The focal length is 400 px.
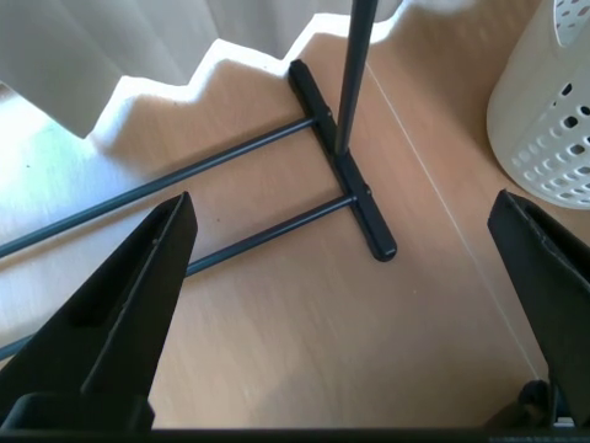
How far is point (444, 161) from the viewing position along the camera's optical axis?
2.287 feet

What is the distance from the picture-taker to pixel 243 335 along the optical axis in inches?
25.19

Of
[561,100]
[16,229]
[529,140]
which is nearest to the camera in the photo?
[561,100]

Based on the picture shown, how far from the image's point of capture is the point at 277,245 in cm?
67.1

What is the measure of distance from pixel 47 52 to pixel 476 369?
771mm

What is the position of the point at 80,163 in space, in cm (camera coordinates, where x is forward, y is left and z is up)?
(71.9, 37.5, 10.2)

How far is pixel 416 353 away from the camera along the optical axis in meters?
0.621

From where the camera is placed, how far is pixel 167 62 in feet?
2.122

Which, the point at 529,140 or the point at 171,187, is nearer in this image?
the point at 529,140

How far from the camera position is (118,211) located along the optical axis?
2.294 ft

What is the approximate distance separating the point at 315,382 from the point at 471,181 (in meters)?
0.427

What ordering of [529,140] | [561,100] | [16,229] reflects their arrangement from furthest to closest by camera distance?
[16,229] → [529,140] → [561,100]

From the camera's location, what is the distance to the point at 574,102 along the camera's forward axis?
1.425 feet

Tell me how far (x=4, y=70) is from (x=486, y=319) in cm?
76.1

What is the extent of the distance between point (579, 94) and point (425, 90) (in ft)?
1.103

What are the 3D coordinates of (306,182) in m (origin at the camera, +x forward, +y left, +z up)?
(0.694, -0.020, 0.067)

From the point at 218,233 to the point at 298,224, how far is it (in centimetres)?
13.5

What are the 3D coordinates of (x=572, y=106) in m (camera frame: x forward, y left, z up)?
(0.442, -0.318, 0.132)

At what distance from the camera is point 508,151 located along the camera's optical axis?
0.635m

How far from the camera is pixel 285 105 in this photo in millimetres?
731

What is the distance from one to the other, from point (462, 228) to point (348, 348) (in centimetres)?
27.8

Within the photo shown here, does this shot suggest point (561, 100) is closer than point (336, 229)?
Yes

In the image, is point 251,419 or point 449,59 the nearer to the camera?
point 251,419
